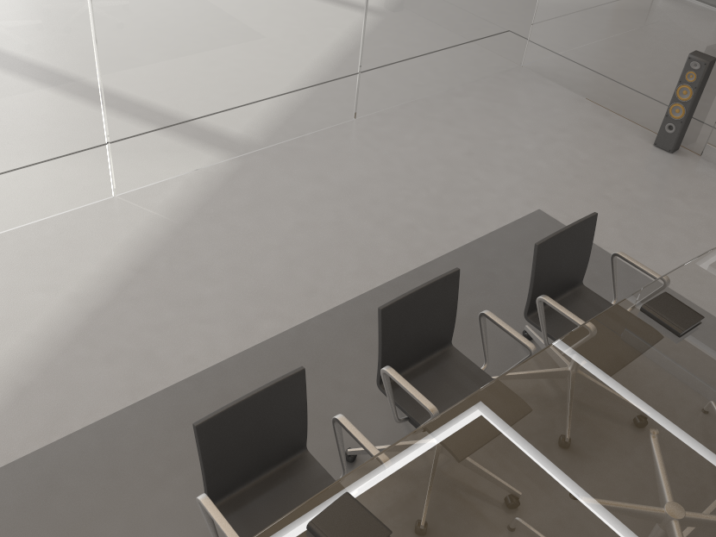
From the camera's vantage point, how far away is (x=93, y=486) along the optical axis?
3004 mm

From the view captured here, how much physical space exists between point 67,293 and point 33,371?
1.78ft

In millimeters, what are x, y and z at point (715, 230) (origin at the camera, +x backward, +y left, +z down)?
(-4885, -2248, -238)

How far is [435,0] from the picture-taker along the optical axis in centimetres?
545

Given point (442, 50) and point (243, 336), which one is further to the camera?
point (442, 50)

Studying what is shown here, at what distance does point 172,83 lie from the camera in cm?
439

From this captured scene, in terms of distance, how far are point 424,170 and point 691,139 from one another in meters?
2.06

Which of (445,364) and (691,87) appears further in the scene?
(691,87)

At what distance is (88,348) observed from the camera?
141 inches

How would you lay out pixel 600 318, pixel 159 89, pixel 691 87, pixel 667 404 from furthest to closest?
pixel 691 87 > pixel 159 89 > pixel 600 318 > pixel 667 404

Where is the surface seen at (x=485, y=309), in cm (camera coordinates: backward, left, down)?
(-408, -67, 22)

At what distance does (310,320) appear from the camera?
3.87 m

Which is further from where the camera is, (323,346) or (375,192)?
(375,192)

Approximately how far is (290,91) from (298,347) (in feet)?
6.66

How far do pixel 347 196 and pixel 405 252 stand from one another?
628 millimetres

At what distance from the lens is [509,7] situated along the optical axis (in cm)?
605

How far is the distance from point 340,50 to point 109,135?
1.68 meters

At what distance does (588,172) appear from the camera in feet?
17.4

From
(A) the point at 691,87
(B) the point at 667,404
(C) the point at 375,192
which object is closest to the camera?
(B) the point at 667,404

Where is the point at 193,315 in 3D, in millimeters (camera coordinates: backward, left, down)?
(-3827, 828, 235)

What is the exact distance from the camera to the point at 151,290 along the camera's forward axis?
3.94 m

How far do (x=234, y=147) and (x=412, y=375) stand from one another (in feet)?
8.11

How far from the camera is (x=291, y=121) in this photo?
517 cm
